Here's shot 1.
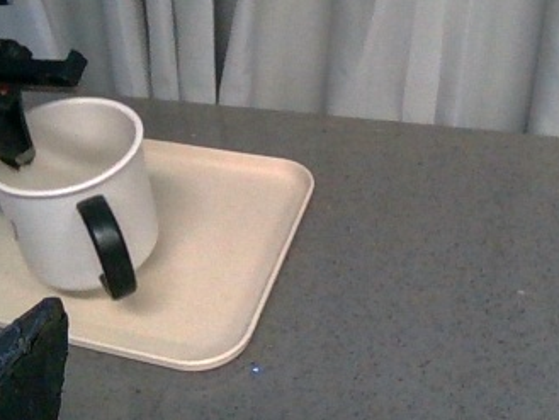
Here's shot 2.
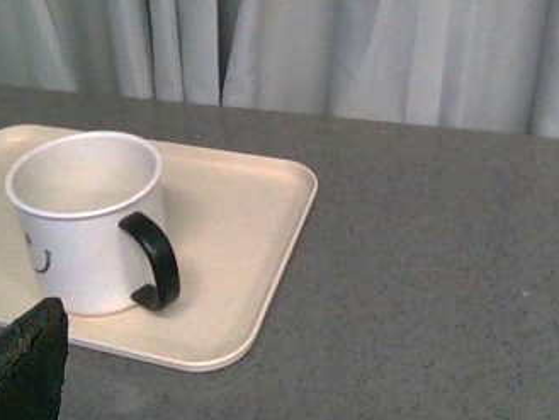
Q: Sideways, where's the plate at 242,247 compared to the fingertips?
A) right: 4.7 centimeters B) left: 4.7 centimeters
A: B) left: 4.7 centimeters
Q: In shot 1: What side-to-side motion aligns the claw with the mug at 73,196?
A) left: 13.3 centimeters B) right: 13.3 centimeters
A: A) left: 13.3 centimeters
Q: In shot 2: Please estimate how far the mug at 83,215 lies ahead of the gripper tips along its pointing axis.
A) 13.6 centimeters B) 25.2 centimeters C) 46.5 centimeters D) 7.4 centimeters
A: B) 25.2 centimeters
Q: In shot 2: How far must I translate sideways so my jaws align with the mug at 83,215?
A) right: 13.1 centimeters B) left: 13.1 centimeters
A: B) left: 13.1 centimeters
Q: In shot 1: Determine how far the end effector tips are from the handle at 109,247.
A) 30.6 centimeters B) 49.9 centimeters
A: A) 30.6 centimeters
